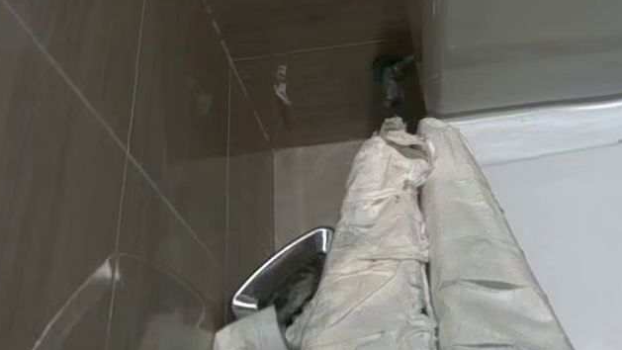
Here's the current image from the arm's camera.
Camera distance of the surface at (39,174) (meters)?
About 0.404 meters.

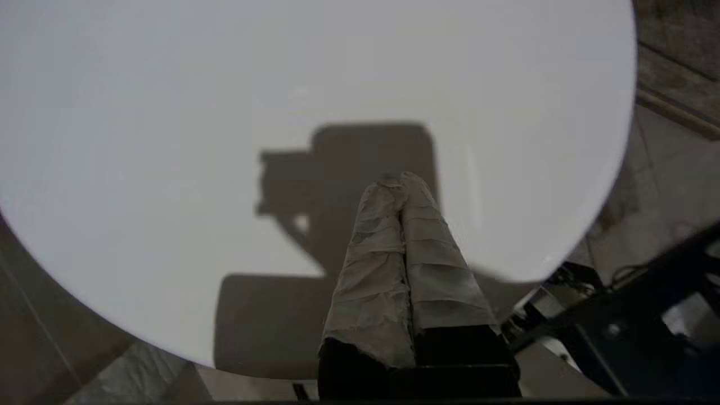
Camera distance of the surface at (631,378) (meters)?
About 0.401 meters.

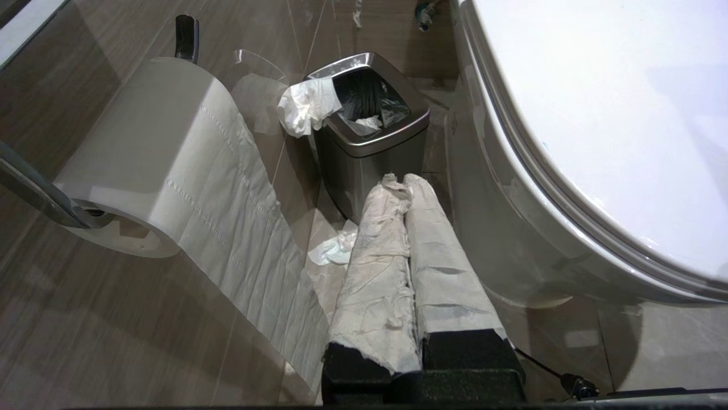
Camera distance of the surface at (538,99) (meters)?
About 0.415 meters.

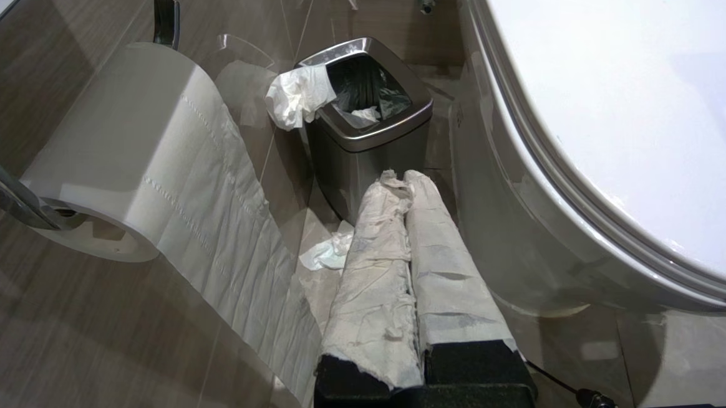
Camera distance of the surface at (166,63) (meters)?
About 0.211 meters.

